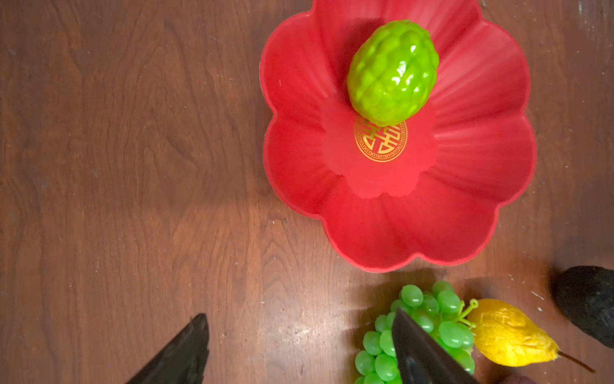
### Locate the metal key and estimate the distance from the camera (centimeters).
Not in this picture.

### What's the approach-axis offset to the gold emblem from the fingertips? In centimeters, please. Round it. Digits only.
17

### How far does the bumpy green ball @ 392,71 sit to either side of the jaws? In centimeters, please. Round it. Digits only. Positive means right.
+7

